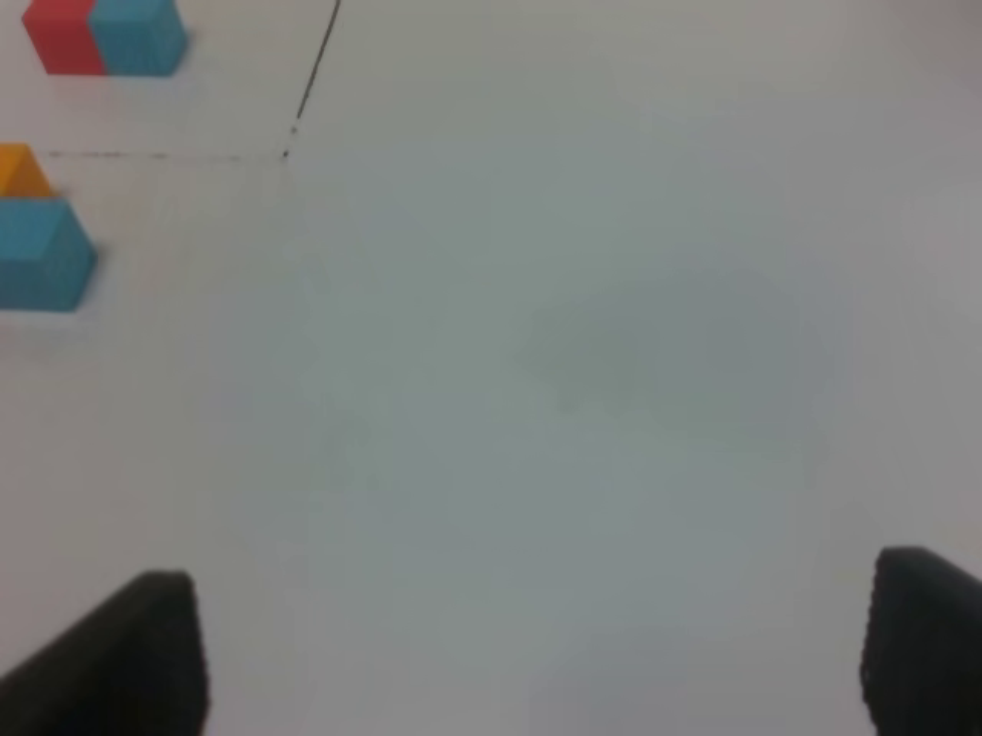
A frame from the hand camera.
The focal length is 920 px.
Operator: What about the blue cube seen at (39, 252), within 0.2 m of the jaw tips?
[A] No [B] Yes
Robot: [A]
